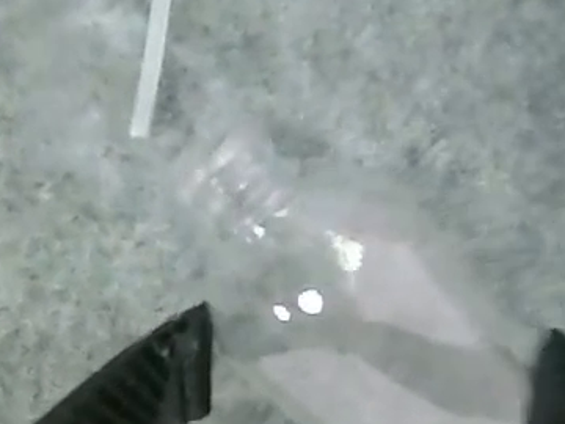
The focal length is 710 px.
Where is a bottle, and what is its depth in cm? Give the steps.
Location: (352, 314)
Edge pixels: (287, 412), (446, 240)
Span in pixels = sqrt((446 - 287)^2 + (412 - 240)^2) = 234 px
Actual span ≈ 5.2 cm
Distance from the camera = focal length * actual span / span in pixels = 710 * 5.2 / 234 = 15.8 cm
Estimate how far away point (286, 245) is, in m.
0.15
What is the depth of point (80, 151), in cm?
13.6
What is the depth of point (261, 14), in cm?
13.4
